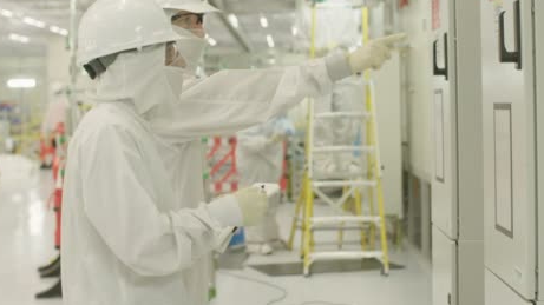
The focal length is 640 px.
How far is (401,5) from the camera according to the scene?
646cm

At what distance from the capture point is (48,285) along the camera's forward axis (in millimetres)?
5354

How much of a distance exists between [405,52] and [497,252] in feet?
16.0

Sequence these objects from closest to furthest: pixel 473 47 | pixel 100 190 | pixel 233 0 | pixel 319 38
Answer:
1. pixel 100 190
2. pixel 473 47
3. pixel 319 38
4. pixel 233 0

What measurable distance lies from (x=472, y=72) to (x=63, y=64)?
19134 millimetres

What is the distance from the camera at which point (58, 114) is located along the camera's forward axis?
12.6 meters

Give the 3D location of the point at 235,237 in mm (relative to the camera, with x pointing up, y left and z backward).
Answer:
(-851, 366, -6406)

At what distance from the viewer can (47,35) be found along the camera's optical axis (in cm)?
1991

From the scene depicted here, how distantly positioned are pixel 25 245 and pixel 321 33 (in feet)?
12.7

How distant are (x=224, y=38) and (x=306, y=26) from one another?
1266cm

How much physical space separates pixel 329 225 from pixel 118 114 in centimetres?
586

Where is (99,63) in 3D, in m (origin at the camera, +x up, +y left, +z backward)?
(0.24, 0.46, -1.71)

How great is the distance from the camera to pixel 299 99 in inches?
84.7

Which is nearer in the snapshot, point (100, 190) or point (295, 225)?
point (100, 190)

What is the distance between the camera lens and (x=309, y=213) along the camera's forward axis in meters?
5.46

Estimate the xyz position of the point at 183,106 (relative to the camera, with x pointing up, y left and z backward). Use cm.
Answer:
(16, 30, -217)

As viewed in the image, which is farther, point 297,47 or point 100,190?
point 297,47

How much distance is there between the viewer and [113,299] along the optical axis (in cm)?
165

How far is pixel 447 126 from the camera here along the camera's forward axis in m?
2.62

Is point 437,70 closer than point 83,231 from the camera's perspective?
No

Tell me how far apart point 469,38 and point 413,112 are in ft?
12.8

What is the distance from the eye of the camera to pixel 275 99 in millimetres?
2170

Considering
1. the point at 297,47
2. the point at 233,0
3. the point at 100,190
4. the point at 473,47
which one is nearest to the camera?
the point at 100,190
